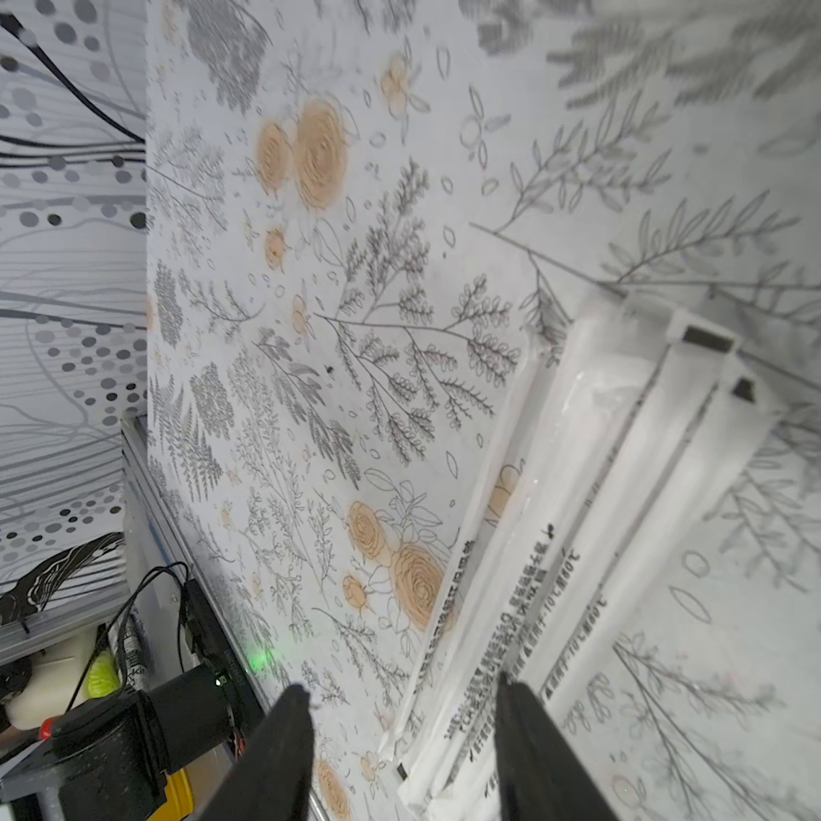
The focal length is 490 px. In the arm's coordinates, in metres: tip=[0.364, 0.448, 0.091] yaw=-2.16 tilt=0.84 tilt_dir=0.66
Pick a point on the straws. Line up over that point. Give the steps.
Straws: at (582, 488)
Spot straight below the gripper: (591, 574)
Offset right in the image ≈ -0.004 m
Offset up in the image ≈ 0.025 m
Image right, in the arm's axes = (cos(yaw), sin(yaw)) = (cos(-2.16), sin(-2.16)) = (-0.556, -0.831)
Image up, in the arm's axes = (-sin(yaw), cos(yaw)) = (0.831, -0.556)
Move = offset right × image right + offset up × image up = -0.004 × (-0.556, -0.831) + 0.025 × (0.831, -0.556) = (0.023, -0.011) m
New position = tip + move = (0.364, 0.448) + (0.023, -0.011) = (0.387, 0.437) m
Distance to move = √(0.023² + (-0.011)²) = 0.025 m
Lined up before the move (within 0.02 m)? 0.025 ≥ 0.02, so no
